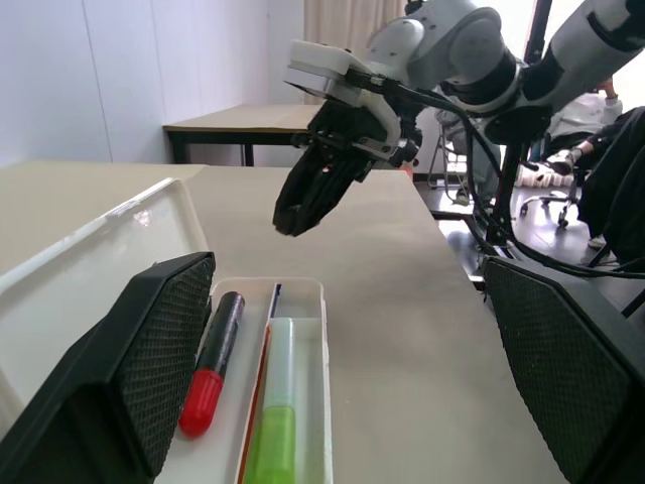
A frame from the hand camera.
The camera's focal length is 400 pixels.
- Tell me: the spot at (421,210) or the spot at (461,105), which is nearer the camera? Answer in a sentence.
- For the spot at (421,210) versus the spot at (461,105), closer to the camera is the spot at (461,105).
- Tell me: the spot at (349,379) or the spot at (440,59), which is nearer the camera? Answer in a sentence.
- For the spot at (349,379) versus the spot at (440,59), closer to the camera is the spot at (349,379).
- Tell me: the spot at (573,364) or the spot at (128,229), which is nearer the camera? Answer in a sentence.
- For the spot at (573,364) versus the spot at (128,229), closer to the camera is the spot at (573,364).
